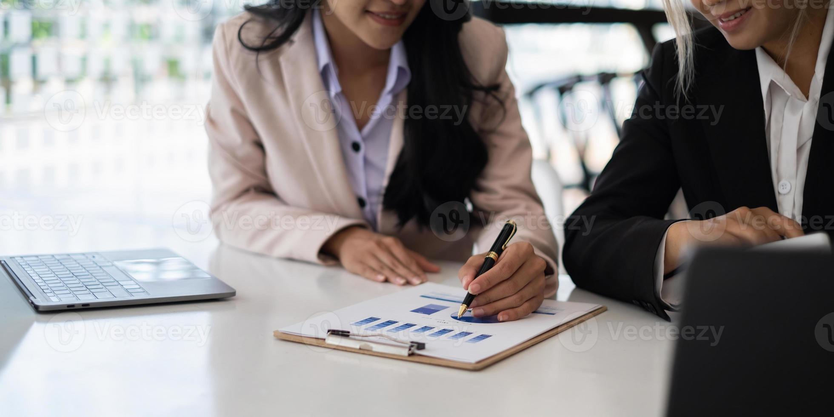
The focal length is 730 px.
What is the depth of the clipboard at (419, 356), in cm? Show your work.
Endpoints: (273, 335), (605, 311)
Actual size: about 39.2 cm
Size in pixels = sqrt((605 - 273)^2 + (335 - 311)^2) = 333 px
Depth = focal length * actual size / size in pixels = 730 * 39.2 / 333 = 85.9 cm
